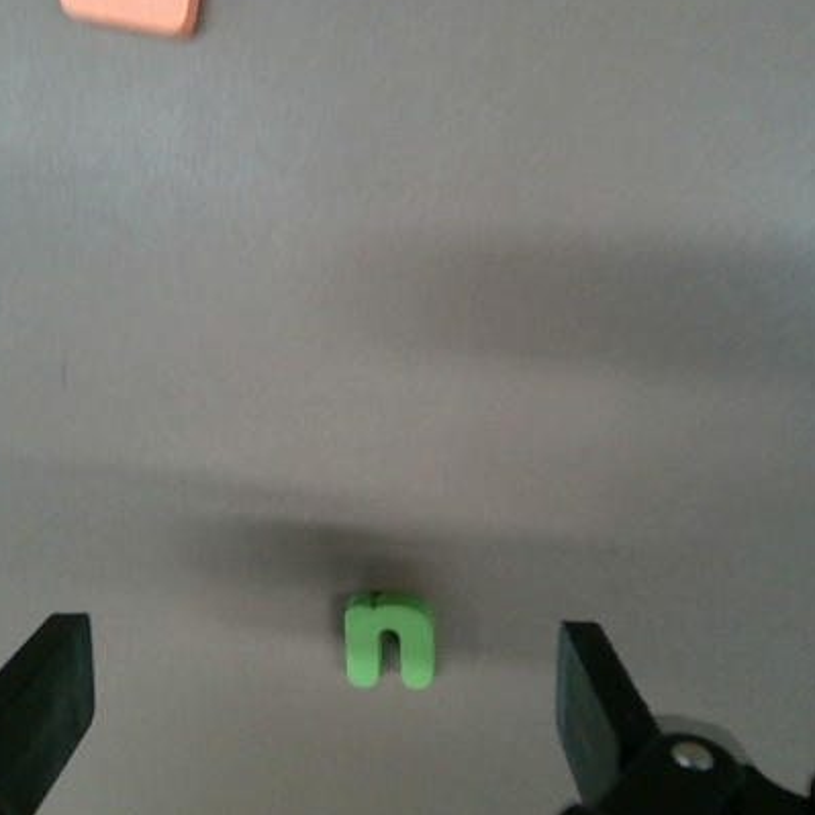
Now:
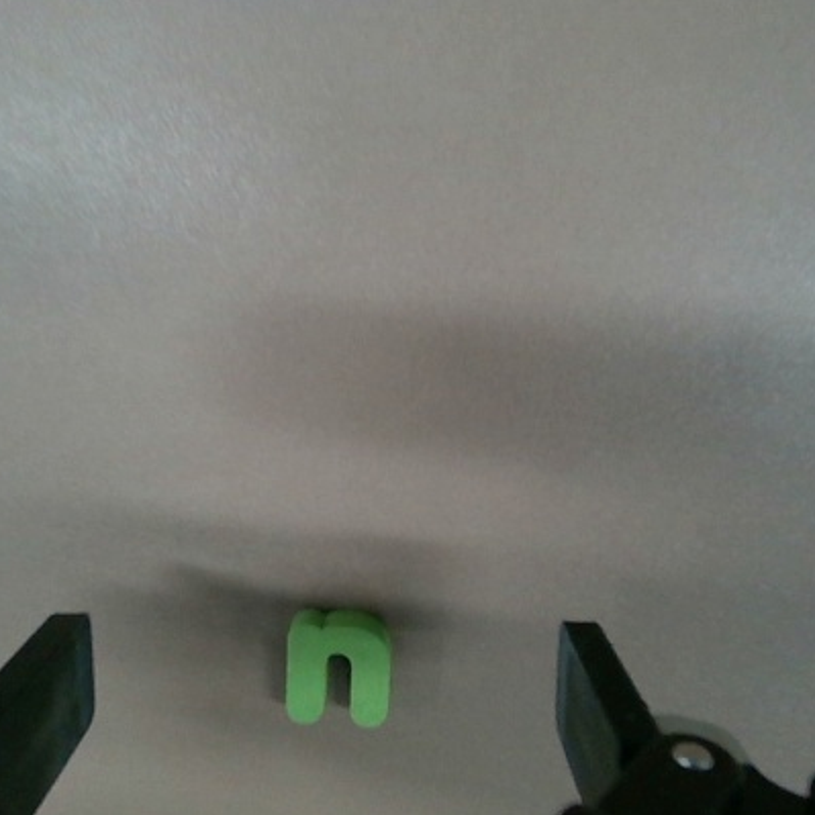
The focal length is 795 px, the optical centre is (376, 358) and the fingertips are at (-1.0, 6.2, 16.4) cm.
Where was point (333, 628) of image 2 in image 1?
[383, 607]
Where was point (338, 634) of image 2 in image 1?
[387, 612]
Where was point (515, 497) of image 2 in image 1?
[539, 472]
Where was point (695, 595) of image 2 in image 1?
[700, 566]
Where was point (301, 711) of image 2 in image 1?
[358, 677]
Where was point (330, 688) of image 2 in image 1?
[383, 658]
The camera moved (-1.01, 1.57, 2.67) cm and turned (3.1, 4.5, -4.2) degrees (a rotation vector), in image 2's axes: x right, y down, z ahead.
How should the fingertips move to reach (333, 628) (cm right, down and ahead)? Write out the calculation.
In image 1: (383, 607)
Lens distortion: small
Corrected for the turn = (383, 607) rotated by (-3.1, -4.5, 4.2) degrees = (300, 654)
Shift in x = 300 - 333 = -33 px
Pixels from centre = 300 - 376 = -76 px
Depth = (focal length · move right - pixels from centre · move ahead) / shift = (795 · (-1.01) - (-76) · 2.67) / (-33) = (-802.95 - (-202.92)) / (-33) = -600.03 / (-33) = 18.2 cm
Right of the camera = (x - centre x) · depth / focal length = (333 - 376) · 18.2 / 795 = -1.0 cm
Down from the camera = (y - centre y) · depth / focal length = (628 - 358) · 18.2 / 795 = 6.2 cm
Offset = (right, down, depth) - fingertips = (-1.0, 6.2, 18.2) - (-1.0, 6.2, 16.4) = (0.0, 0.0, 1.8) cm
Would the fingertips close on that exact spot? no
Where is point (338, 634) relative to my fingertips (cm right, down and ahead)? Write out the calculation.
In image 1: (387, 612)
Lens distortion: small
Corrected for the turn = (387, 612) rotated by (-3.1, -4.5, 4.2) degrees = (303, 659)
Shift in x = 303 - 338 = -35 px
Pixels from centre = 303 - 376 = -73 px
Depth = (focal length · move right - pixels from centre · move ahead) / shift = (795 · (-1.01) - (-73) · 2.67) / (-35) = (-802.95 - (-194.91)) / (-35) = -608.04 / (-35) = 17.4 cm
Right of the camera = (x - centre x) · depth / focal length = (338 - 376) · 17.4 / 795 = -0.8 cm
Down from the camera = (y - centre y) · depth / focal length = (634 - 358) · 17.4 / 795 = 6.0 cm
Offset = (right, down, depth) - fingertips = (-0.8, 6.0, 17.4) - (-1.0, 6.2, 16.4) = (0.2, -0.2, 1.0) cm
Would the fingertips close on that exact spot? maybe
